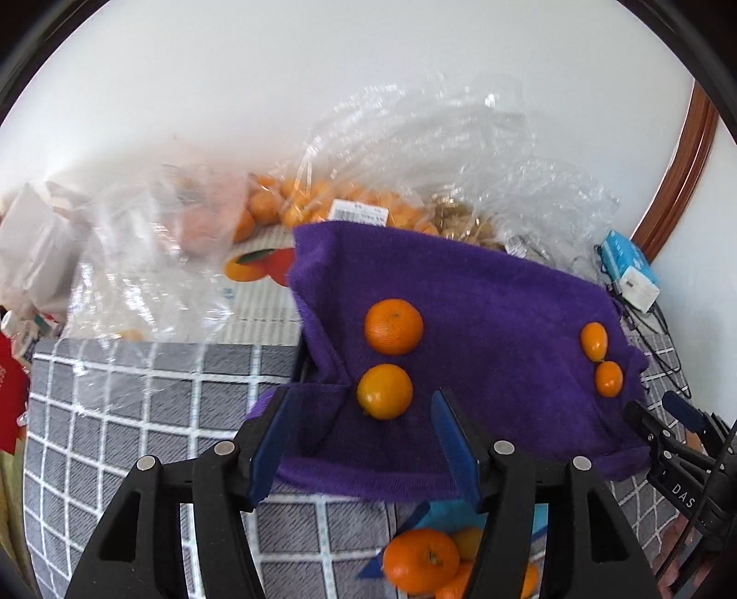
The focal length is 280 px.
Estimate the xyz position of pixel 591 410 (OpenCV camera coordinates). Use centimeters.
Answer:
(21.3, 8.5, 19.0)

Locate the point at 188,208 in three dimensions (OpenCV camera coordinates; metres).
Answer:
(-0.155, -0.098, 0.200)

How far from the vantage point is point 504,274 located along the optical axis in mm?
256

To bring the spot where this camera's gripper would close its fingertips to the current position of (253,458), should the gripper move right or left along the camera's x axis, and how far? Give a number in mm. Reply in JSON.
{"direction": "left", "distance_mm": 31}

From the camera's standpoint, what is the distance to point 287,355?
0.194 m

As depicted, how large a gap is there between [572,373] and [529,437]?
0.090 m

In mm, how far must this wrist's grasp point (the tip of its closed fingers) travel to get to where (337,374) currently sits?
52

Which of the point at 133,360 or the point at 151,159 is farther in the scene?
the point at 151,159

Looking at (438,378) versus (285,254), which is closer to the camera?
(438,378)

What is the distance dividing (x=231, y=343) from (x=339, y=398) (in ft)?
0.296

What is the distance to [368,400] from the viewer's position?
0.161m

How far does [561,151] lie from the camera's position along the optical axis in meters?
0.286

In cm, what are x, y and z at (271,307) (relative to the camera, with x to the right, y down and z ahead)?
(-7.6, -1.0, 22.5)

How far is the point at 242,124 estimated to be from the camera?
0.840ft

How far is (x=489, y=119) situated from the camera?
0.251 metres

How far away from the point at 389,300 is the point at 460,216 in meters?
0.157

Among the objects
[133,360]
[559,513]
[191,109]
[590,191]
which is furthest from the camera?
[590,191]

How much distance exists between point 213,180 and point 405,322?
23.3 centimetres

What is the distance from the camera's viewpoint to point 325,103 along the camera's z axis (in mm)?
252

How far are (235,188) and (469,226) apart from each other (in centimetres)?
24.1

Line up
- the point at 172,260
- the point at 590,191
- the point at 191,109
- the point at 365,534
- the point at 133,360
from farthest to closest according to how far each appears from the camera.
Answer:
the point at 590,191 > the point at 191,109 > the point at 172,260 > the point at 133,360 > the point at 365,534

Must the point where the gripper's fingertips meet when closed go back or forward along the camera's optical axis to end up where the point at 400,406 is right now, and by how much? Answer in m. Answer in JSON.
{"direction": "forward", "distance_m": 0.032}

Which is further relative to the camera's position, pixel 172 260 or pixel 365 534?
pixel 172 260

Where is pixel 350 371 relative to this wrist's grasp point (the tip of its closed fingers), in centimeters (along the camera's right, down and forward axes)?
(-0.9, 0.0, 6.0)

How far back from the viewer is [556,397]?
0.198 meters

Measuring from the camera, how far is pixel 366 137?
0.832 feet

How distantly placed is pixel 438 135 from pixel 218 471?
337 millimetres
